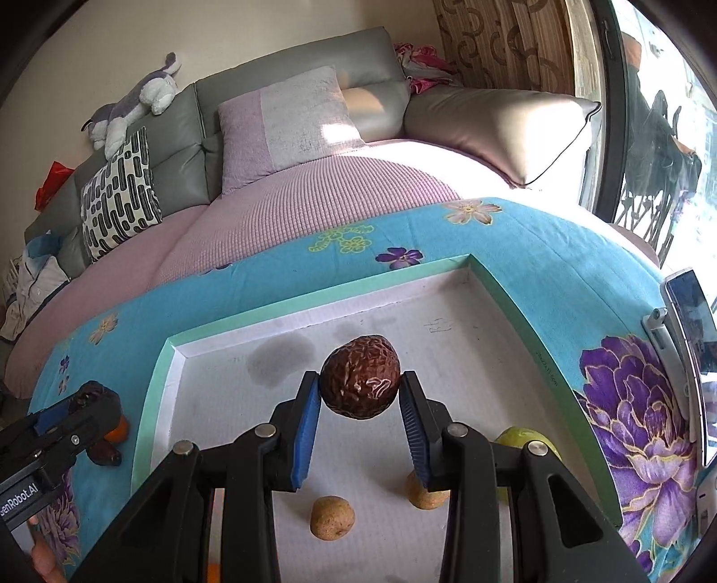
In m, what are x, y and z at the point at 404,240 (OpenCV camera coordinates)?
(0.054, -0.077, 0.301)

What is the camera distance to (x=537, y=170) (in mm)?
366

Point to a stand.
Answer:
(670, 366)

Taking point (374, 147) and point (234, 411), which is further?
point (374, 147)

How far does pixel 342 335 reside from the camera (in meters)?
0.220

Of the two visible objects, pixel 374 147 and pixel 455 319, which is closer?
pixel 455 319

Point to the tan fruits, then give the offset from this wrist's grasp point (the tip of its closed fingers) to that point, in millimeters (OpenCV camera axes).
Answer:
(332, 517), offset (-13, 67, -23)

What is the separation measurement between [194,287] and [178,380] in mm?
161

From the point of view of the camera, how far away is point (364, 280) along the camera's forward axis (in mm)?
217

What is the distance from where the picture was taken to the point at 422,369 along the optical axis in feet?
0.602

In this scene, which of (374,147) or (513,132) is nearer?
(513,132)

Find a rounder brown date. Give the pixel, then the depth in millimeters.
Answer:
(360,374), 109 millimeters

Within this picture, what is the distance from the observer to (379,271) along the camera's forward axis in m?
0.270

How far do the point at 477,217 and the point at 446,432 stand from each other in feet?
1.011

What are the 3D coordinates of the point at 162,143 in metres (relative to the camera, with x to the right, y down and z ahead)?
(-0.744, -0.631, 0.710)

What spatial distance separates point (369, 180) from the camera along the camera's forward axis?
0.445 m

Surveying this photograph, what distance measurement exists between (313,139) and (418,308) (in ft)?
1.971

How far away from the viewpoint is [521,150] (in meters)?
0.370

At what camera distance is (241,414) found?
0.184 meters

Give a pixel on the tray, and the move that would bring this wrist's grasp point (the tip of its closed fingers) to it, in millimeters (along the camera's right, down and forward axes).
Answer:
(448, 367), offset (62, 5, 51)

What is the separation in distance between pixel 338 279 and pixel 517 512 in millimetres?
249
